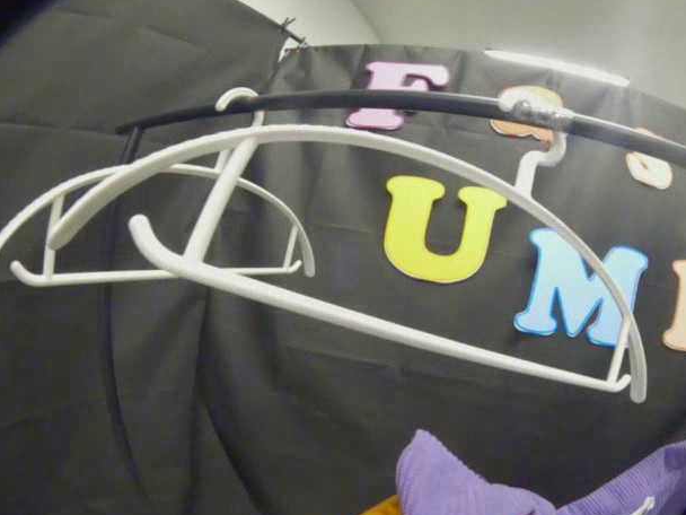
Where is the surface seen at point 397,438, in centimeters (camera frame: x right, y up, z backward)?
(13.3, -56.0, -85.9)

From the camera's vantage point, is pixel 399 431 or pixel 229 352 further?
pixel 229 352

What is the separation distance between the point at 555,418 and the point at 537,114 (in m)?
0.953

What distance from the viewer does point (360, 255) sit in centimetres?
101.8

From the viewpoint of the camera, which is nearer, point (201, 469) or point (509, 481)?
point (509, 481)

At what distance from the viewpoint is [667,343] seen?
2.255 feet

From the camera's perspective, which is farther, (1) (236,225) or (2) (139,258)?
(1) (236,225)

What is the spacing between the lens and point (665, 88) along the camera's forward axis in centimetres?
172.0

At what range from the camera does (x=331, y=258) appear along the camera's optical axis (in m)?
1.031

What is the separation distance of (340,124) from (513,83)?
1.943 feet

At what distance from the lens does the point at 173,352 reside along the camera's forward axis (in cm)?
92.4

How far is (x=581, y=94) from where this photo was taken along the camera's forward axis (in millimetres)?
885

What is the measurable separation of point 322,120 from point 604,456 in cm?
151.5

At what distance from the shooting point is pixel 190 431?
2.973ft

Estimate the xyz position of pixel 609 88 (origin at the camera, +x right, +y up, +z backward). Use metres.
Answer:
(0.846, 0.724, -0.854)

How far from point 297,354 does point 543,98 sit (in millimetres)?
1169

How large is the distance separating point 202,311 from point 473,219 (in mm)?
843

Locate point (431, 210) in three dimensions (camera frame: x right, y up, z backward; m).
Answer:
(0.246, 0.156, -0.995)

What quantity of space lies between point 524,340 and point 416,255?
15.60 inches

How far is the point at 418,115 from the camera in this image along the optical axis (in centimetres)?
104.2

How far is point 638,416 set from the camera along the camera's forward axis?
0.684 meters
